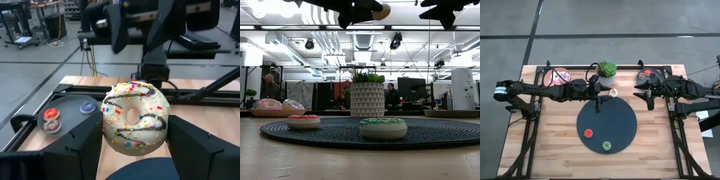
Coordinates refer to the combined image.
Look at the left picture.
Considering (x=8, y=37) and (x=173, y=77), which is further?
(x=8, y=37)

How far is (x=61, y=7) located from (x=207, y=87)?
15.737ft

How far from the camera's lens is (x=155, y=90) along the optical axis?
109mm

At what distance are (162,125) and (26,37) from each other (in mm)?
4705

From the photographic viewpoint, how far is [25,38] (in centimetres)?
391.7

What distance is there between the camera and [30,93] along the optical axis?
7.434 feet

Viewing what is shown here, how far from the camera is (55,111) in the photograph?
0.525m

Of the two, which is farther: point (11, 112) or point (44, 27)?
point (44, 27)

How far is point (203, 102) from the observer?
53.8 centimetres

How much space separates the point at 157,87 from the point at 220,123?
21.6cm

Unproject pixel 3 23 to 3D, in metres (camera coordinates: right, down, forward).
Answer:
(-2.671, -1.527, 3.692)

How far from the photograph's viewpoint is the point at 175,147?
0.287 ft

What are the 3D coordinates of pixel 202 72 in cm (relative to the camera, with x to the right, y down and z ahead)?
(125.9, -26.4, 246.4)

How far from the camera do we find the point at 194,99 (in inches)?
21.16

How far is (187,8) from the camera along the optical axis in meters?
0.211

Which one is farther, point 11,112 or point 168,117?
point 11,112

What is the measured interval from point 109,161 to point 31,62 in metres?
3.347
